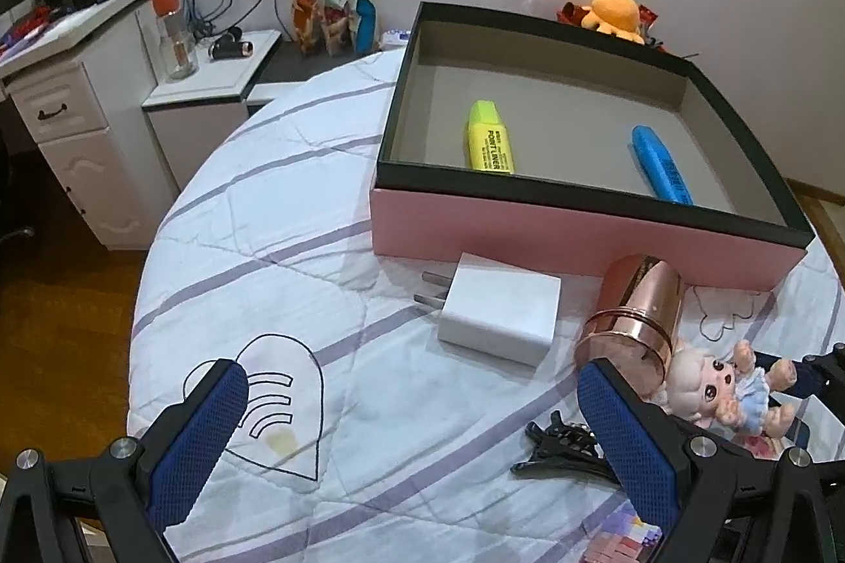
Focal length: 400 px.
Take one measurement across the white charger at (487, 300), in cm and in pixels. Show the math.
Actual span ≈ 4.1 cm
Opposite edges: (475, 348), (498, 262)
Span in pixels = √((498 - 475)² + (348 - 262)²) = 89 px
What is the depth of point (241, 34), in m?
1.019
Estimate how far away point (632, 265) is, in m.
0.167
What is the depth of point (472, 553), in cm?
11.8
